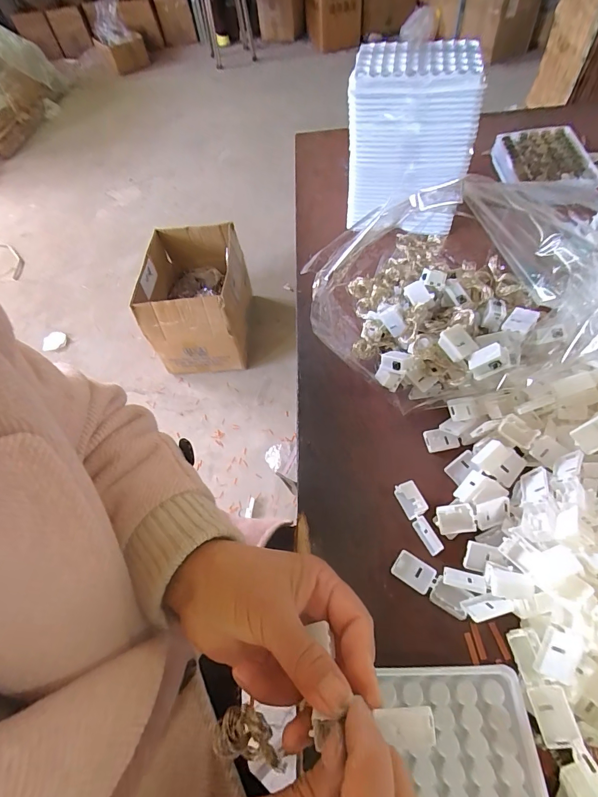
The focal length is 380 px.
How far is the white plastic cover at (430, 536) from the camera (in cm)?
29.0
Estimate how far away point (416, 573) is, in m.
0.277
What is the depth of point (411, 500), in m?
0.301
